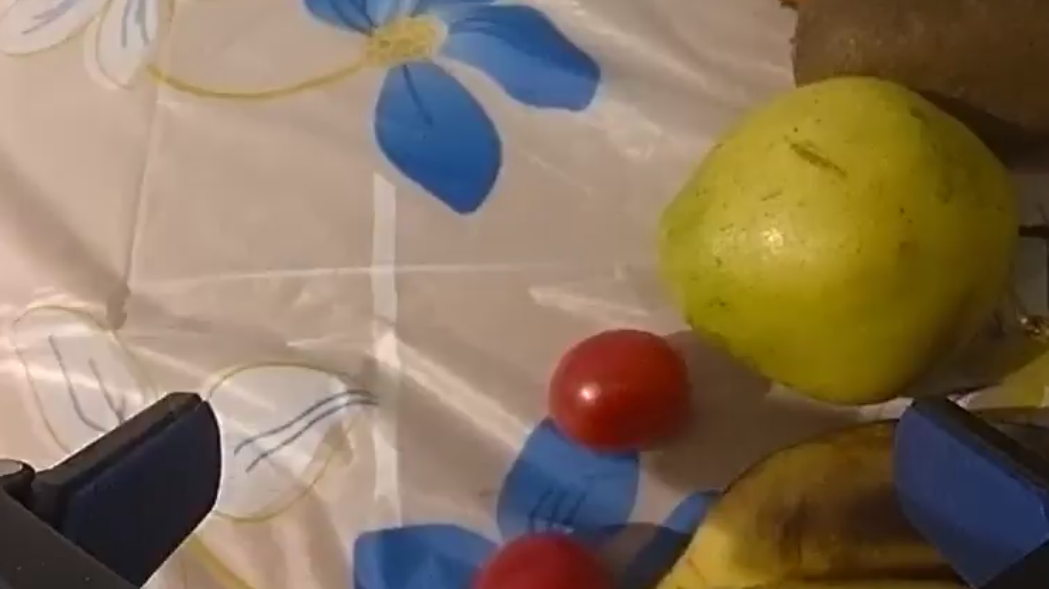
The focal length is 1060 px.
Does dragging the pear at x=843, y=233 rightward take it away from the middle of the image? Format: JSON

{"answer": "yes"}

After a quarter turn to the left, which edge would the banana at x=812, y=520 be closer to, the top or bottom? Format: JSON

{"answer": "top"}

